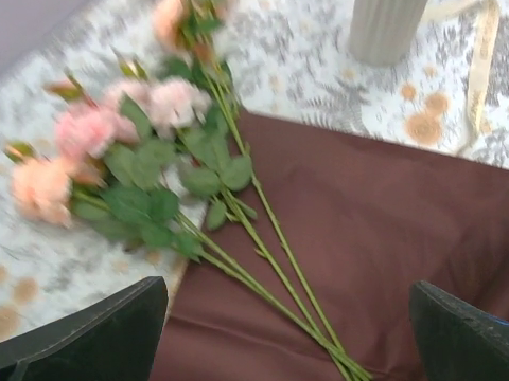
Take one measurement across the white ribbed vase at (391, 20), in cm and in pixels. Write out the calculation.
True size ≈ 7.8 cm
Endpoints: (353, 14), (418, 25)
Size in the image = √((418 - 353)² + (25 - 14)²) = 66 px
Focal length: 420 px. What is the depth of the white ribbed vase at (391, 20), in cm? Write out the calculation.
Depth = focal length · true size / size in the image = 420 · 7.8 / 66 = 49.6 cm
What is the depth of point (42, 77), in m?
0.537
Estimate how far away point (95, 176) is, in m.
0.444
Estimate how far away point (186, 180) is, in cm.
45.7
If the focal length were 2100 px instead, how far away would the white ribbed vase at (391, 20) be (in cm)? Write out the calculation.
Depth = focal length · true size / size in the image = 2100 · 7.8 / 66 = 248.2 cm
